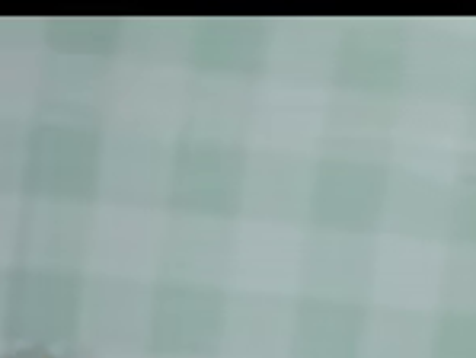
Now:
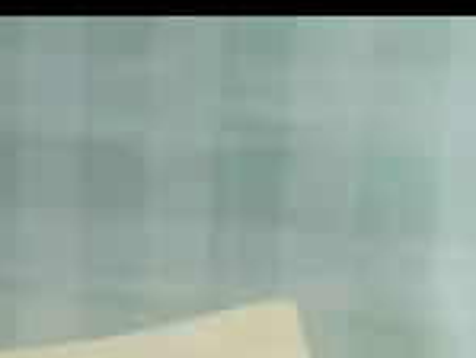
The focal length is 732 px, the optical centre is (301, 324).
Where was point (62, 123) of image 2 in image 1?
out of view
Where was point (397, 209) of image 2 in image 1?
[235, 190]
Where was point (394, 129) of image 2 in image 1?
[233, 119]
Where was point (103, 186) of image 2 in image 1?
out of view
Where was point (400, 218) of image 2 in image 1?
[237, 198]
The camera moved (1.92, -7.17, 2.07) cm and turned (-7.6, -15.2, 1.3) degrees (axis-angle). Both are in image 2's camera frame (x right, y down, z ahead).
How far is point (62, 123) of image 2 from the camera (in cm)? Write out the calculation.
Match in image 1: out of view, so can't triangulate
Depth ≈ 41.1 cm
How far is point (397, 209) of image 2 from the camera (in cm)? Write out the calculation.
Match in image 1: (235, 190)
Lens distortion: small
Corrected for the turn = (235, 190) rotated by (7.6, 15.2, -1.3) degrees = (428, 83)
Disparity in y = 83 - 209 = -126 px
Pixels from centre = 83 - 324 = -241 px
Depth = (focal length · move down - pixels from centre · move ahead) / disparity = (732 · (-7.17) - (-241) · 2.07) / (-126) = (-5248.44 - (-498.87)) / (-126) = -4749.57 / (-126) = 37.7 cm
